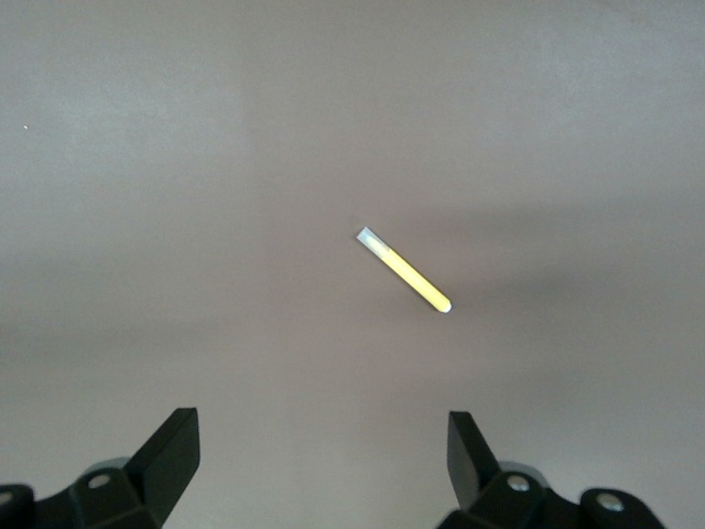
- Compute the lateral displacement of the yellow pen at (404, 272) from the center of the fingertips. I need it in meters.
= right: 0.067
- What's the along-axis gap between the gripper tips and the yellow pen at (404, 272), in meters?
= 0.301
